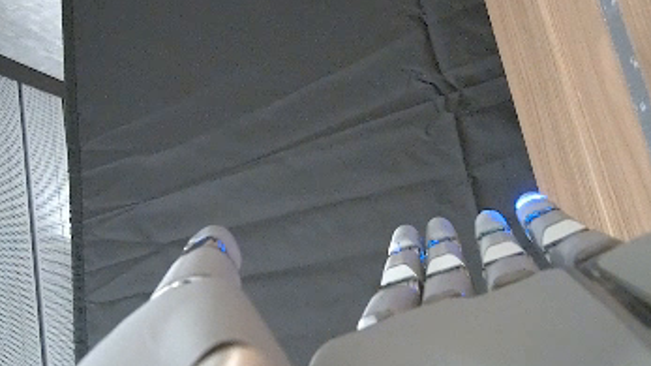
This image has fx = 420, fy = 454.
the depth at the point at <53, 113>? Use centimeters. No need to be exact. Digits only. 176
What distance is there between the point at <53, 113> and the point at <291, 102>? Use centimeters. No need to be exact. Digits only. 150
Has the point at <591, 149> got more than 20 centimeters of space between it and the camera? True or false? True
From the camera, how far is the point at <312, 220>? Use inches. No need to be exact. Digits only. 27
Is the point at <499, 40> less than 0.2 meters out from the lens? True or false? False
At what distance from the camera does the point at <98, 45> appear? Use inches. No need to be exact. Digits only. 37
